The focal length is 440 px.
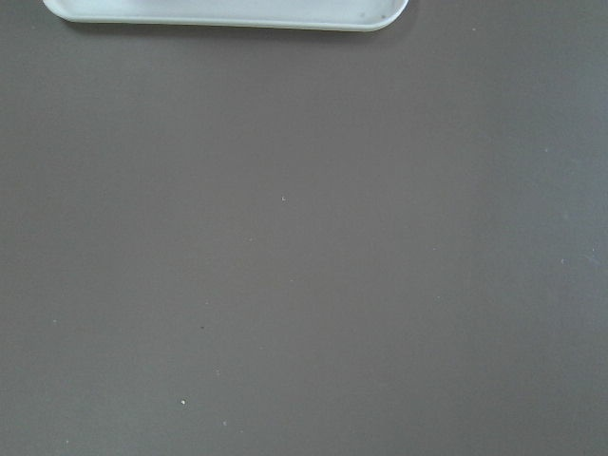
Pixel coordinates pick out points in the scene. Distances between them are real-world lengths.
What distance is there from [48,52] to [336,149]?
259 millimetres

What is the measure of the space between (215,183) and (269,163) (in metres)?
0.047

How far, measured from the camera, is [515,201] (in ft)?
1.132

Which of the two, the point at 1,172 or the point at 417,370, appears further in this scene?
the point at 1,172

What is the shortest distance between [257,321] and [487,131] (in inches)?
9.31

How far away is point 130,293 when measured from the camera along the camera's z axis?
1.184 ft

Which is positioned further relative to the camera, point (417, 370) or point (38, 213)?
point (38, 213)

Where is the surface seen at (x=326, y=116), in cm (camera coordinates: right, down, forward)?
(1.8, -9.2, 35.7)

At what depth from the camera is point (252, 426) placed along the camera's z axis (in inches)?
13.78

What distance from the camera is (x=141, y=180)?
36.4 cm

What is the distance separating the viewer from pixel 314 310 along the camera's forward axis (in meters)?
0.351

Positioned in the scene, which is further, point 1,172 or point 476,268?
point 1,172

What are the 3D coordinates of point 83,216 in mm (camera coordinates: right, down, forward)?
(-183, -12, 366)

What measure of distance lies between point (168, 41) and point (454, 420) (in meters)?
0.382

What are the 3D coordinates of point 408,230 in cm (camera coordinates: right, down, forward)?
(8.3, 0.0, 34.9)

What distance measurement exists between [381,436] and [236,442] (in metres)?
0.114

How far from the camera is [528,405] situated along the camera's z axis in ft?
1.109

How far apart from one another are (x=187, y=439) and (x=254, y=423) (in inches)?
2.18

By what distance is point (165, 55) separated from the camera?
368 mm

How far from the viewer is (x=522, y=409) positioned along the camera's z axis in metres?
0.338

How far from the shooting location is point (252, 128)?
360 millimetres
